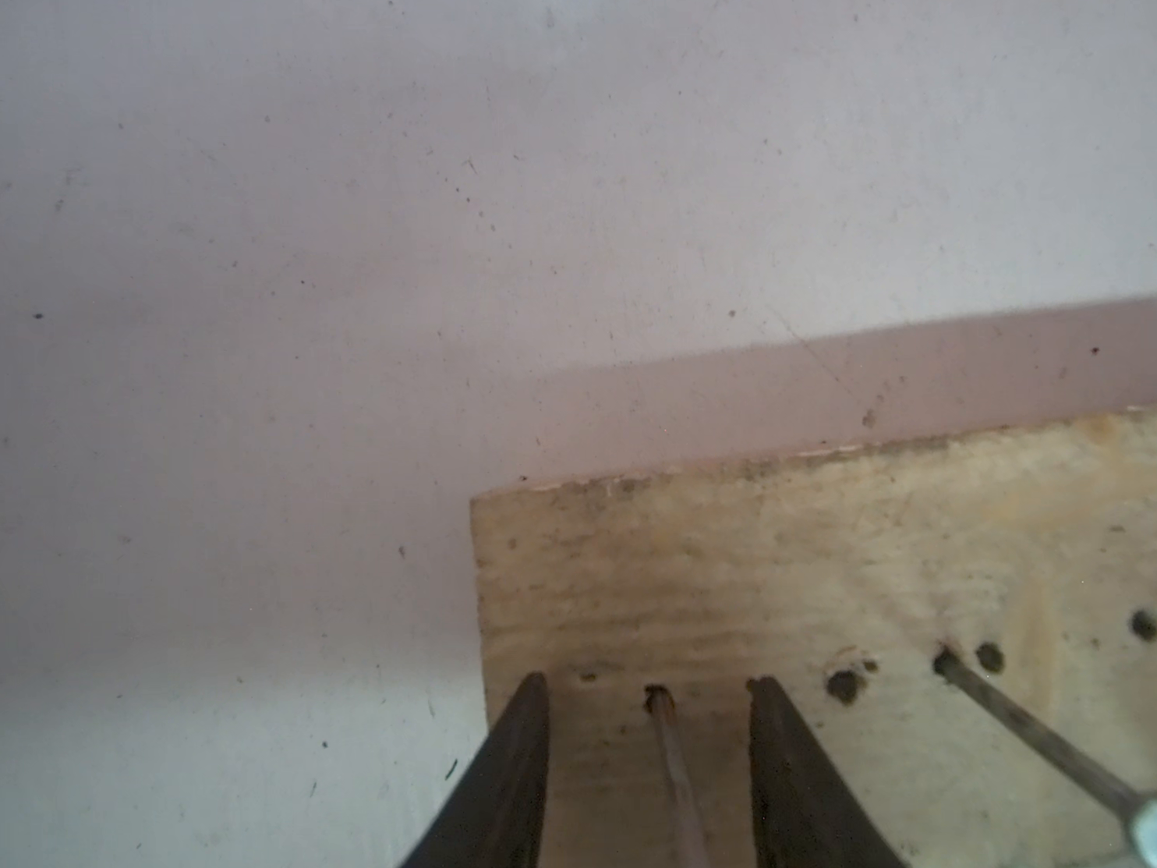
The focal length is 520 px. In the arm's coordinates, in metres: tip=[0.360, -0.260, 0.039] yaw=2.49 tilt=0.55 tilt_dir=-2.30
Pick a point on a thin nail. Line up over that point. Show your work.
Thin nail: pixel (670, 761)
Where the gripper would land: (645, 705)
Error right in the picture ≈ 0.004 m
Error up in the picture ≈ -0.007 m
Picture right, in the arm's axes = (cos(yaw), sin(yaw)) = (cos(2.49), sin(2.49)) = (-0.795, 0.606)
Picture up, in the arm's axes = (-sin(yaw), cos(yaw)) = (-0.606, -0.795)
Move = error right × picture right + error up × picture up = 0.004 × (-0.795, 0.606) + (-0.007) × (-0.606, -0.795) = (0.001, 0.008) m
Target = tip + move = (0.360, -0.260) + (0.001, 0.008) = (0.361, -0.252) m
Distance to move = √(0.001² + 0.008²) = 0.008 m
Already lined up (within 0.02 m)? 0.008 < 0.02, so yes
